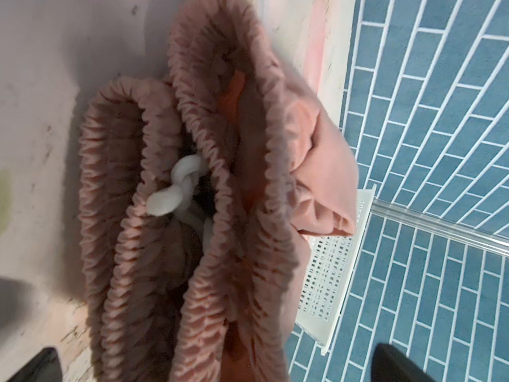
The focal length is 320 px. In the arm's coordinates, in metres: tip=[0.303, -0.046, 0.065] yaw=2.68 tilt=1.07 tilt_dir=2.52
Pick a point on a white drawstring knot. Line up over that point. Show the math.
White drawstring knot: at (176, 186)
Going straight down, the gripper lands at: (206, 354)
Error right in the image ≈ 0.016 m (as if seen from straight overhead; perspective puts the point's pixel left of the landing spot)
Error up in the image ≈ 0.042 m
Image right, in the arm's axes = (cos(yaw), sin(yaw)) = (cos(2.68), sin(2.68)) = (-0.895, 0.445)
Image up, in the arm's axes = (-sin(yaw), cos(yaw)) = (-0.445, -0.895)
Move = error right * image right + error up * image up = 0.016 * (-0.895, 0.445) + 0.042 * (-0.445, -0.895) = (-0.033, -0.030) m
New position = tip + move = (0.303, -0.046) + (-0.033, -0.030) = (0.270, -0.076) m
Distance to move = sqrt((-0.033)^2 + (-0.030)^2) = 0.045 m
Already lined up (within 0.02 m)? 0.045 >= 0.02, so no
